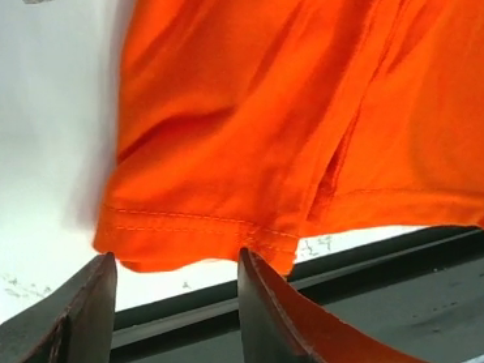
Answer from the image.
The approach-axis offset between the TCP and the orange shirt at pixel (317,55) is 7.5 cm.
The left/right gap between the gripper fingers and the orange shirt at pixel (317,55) measures 5.1 cm right.
